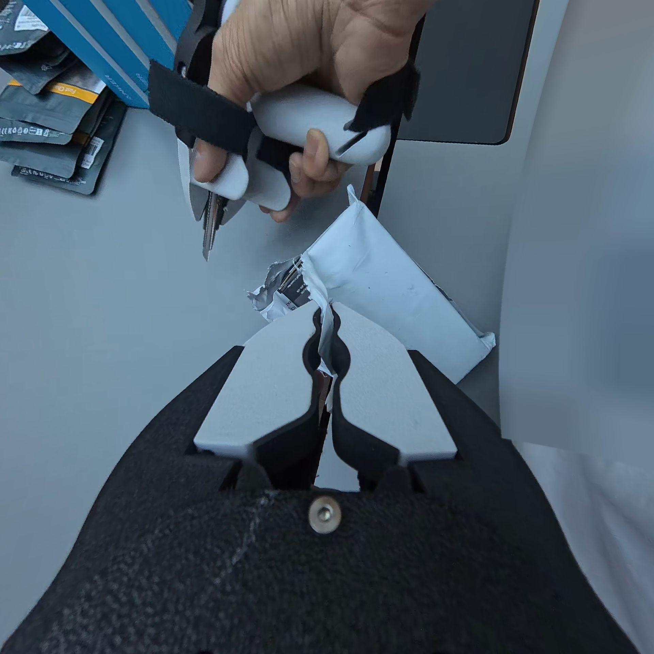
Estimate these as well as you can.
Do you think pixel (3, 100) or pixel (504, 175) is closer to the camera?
pixel (504, 175)
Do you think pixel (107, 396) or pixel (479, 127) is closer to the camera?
pixel (479, 127)
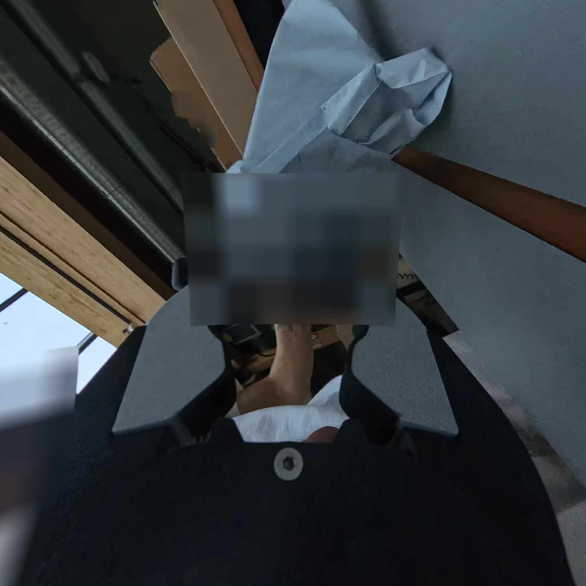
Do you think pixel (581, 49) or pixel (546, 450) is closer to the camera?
pixel (581, 49)
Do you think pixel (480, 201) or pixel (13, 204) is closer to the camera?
pixel (480, 201)
